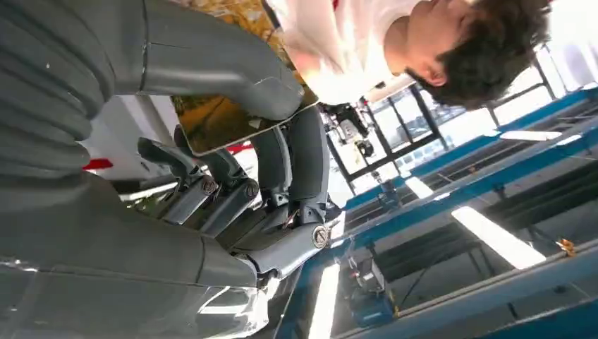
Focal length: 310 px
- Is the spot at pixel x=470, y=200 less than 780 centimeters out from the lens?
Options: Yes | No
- Yes
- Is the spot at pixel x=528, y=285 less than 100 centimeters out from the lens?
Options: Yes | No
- No
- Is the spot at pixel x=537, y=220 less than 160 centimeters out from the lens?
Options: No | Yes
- No
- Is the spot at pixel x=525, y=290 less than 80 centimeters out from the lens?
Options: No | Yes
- No
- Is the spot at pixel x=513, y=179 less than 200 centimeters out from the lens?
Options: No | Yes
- No
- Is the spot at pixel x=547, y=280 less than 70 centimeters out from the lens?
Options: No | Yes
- No
